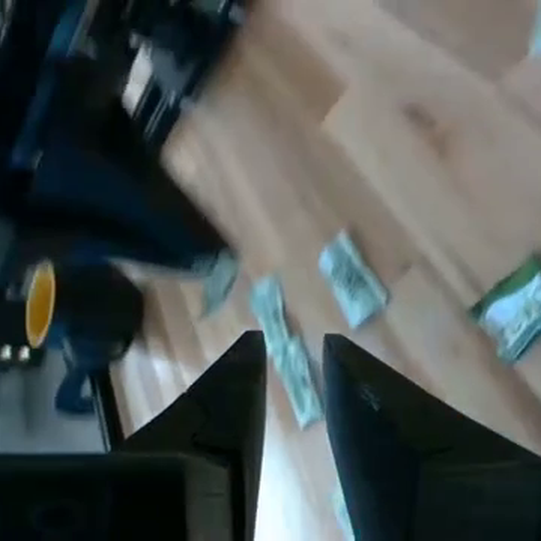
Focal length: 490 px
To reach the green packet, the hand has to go right.
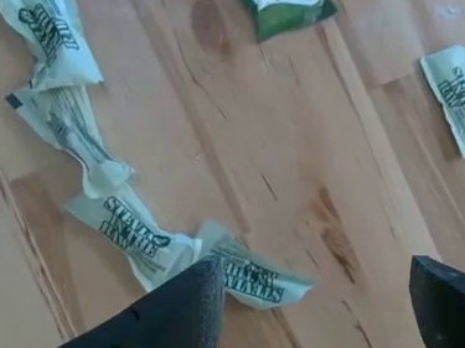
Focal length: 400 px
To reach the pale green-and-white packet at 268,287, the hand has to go left.
